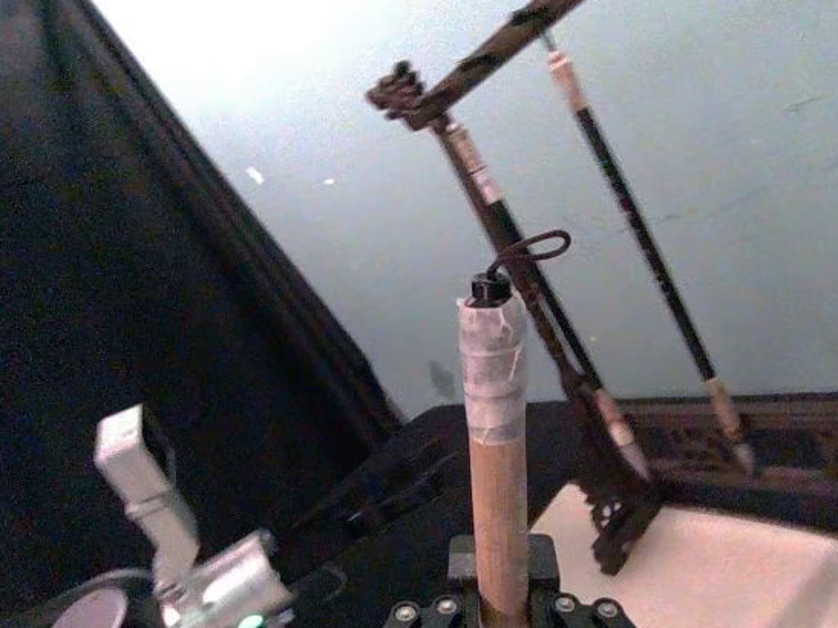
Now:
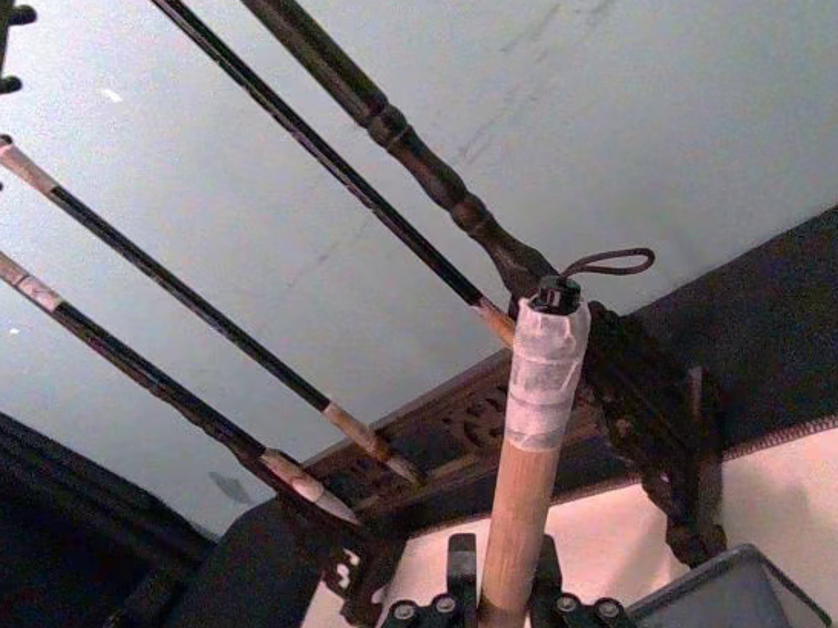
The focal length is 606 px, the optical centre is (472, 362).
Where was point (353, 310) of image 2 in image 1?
[672, 275]
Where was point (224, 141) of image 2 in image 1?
[641, 82]
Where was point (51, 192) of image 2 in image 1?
[580, 110]
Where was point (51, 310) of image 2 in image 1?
[488, 203]
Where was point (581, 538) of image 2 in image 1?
out of view
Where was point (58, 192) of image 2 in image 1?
[586, 112]
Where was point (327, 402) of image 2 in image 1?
[713, 374]
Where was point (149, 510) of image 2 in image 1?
[359, 372]
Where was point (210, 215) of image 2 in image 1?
[581, 144]
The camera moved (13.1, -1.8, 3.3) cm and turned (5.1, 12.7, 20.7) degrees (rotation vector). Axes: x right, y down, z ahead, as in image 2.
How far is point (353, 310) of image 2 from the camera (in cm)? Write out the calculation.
Same point in image 1: (672, 275)
Lens distortion: small
Without the rotation = (672, 275) rotated by (-5.1, -12.7, -20.7) degrees = (501, 293)
Parallax in x = 501 - 353 = 148 px
Pixels from centre = 501 - 472 = 29 px
Depth = (focal length * move right - pixels from centre * move ahead) / parallax = (606 * 13.1 - 29 * 3.3) / 148 = (7938.6 - 95.7) / 148 = 7842.9 / 148 = 53.0 cm
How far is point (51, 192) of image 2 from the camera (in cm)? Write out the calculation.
Same point in image 1: (580, 110)
Lens distortion: small
Without the rotation = (580, 110) rotated by (-5.1, -12.7, -20.7) degrees = (363, 173)
Parallax in x = 363 - 51 = 312 px
Pixels from centre = 363 - 472 = -109 px
Depth = (focal length * move right - pixels from centre * move ahead) / parallax = (606 * 13.1 - (-109) * 3.3) / 312 = (7938.6 - (-359.7)) / 312 = 8298.3 / 312 = 26.6 cm
